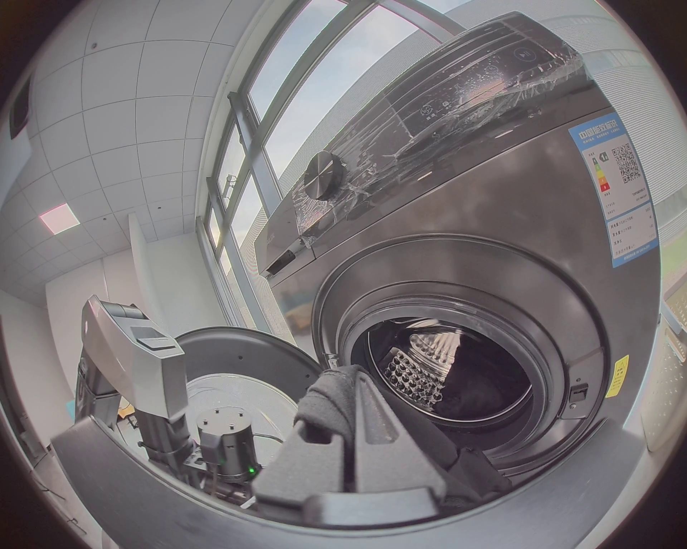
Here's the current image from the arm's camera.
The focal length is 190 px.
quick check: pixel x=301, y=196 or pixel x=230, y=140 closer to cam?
pixel x=301, y=196
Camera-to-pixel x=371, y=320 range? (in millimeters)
238
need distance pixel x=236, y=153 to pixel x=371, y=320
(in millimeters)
2286
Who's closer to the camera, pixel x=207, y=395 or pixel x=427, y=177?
pixel x=427, y=177
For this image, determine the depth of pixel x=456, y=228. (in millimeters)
139
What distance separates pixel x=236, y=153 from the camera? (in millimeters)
1623
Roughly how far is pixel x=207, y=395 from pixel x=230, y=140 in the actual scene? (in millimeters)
2436
